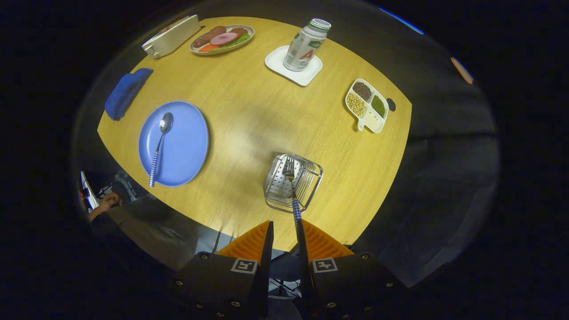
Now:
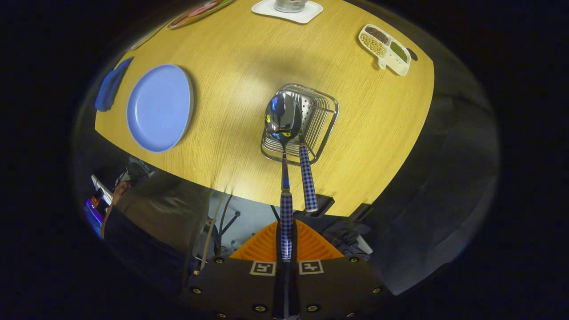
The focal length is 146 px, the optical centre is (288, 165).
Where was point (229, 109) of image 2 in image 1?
[235, 163]
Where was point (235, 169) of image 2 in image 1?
[233, 213]
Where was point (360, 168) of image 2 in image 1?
[339, 216]
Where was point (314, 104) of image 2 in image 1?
[304, 167]
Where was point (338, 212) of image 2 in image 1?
hidden
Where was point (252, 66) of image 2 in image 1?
[259, 129]
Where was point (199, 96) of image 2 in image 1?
[211, 146]
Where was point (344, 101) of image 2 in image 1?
[327, 163]
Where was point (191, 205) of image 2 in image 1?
[185, 238]
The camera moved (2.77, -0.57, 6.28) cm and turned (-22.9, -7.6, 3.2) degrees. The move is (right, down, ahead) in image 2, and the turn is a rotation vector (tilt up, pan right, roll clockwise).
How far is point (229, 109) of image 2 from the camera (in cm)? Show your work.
Match in image 1: (235, 163)
Lens distortion: too large to triangulate
Depth ≈ 22.6 cm
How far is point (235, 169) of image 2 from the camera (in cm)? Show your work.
Match in image 1: (233, 213)
Lens distortion: too large to triangulate
Depth ≈ 28.8 cm
